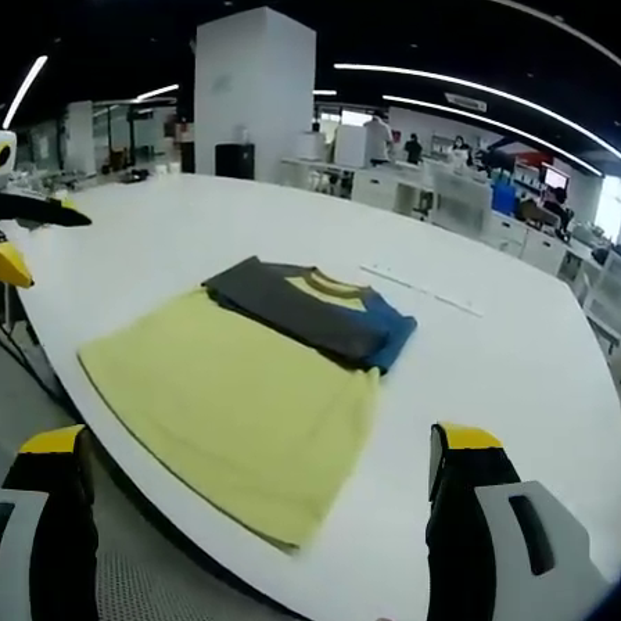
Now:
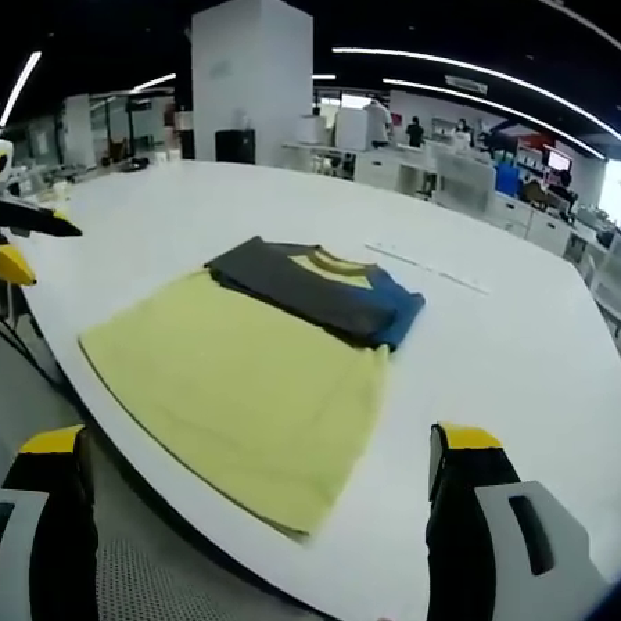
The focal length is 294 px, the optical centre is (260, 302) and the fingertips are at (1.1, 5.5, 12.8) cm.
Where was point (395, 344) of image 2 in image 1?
[386, 367]
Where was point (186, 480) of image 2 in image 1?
[182, 493]
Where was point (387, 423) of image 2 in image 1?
[377, 443]
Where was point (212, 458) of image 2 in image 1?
[207, 473]
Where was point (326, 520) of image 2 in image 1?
[316, 534]
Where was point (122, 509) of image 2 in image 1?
[119, 519]
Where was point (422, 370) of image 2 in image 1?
[413, 390]
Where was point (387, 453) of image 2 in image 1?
[378, 471]
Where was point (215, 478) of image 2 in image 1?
[210, 493]
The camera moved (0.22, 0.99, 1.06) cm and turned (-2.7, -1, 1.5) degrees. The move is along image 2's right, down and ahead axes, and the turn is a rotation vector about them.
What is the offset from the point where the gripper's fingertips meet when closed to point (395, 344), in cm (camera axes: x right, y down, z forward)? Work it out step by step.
Same point in image 1: (386, 367)
Lens distortion: small
With the camera's turn undone = (386, 367) rotated by (2.7, 1, -1.5) degrees = (392, 350)
Shift in y = 350 - 344 = 6 px, too small to triangulate
Depth by eye ≈ 33.4 cm
Right of the camera ≈ 16.7 cm
Down from the camera ≈ 5.3 cm
From the fingertips = (right, down, depth) - fingertips = (16.7, 5.3, 33.4) - (1.1, 5.5, 12.8) = (15.6, -0.2, 20.6) cm
Between the fingers? no
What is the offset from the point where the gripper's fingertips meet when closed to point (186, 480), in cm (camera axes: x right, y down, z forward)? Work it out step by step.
Same point in image 1: (182, 493)
Lens distortion: too large to triangulate
Depth by eye ≈ 21.5 cm
Right of the camera ≈ -6.4 cm
Down from the camera ≈ 15.5 cm
From the fingertips = (right, down, depth) - fingertips = (-6.4, 15.5, 21.5) - (1.1, 5.5, 12.8) = (-7.5, 10.0, 8.7) cm
Between the fingers? no
